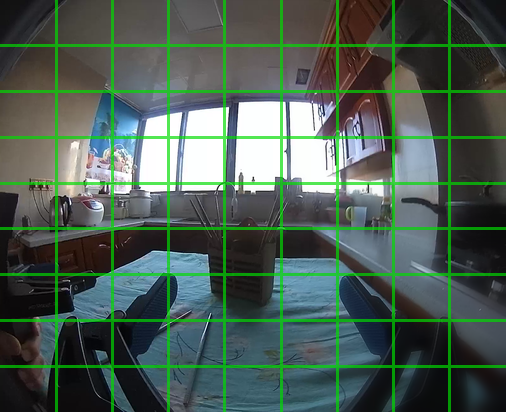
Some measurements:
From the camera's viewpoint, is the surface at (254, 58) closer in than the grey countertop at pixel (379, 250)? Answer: No.
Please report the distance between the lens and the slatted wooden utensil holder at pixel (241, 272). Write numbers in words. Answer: Four hundred eleven millimetres.
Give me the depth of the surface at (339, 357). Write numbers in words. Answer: Two hundred thirteen millimetres.
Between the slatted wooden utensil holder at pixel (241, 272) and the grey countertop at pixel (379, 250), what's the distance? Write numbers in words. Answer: Five hundred forty-two millimetres.
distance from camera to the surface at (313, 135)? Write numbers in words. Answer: One thousand nine hundred thirty-eight millimetres.
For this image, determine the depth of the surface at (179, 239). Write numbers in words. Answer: One thousand five hundred millimetres.
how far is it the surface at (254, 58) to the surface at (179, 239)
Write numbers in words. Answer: One thousand seven hundred forty-nine millimetres.
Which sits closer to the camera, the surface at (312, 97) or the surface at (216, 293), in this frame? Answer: The surface at (216, 293).
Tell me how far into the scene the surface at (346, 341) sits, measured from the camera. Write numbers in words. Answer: Two hundred forty-six millimetres.
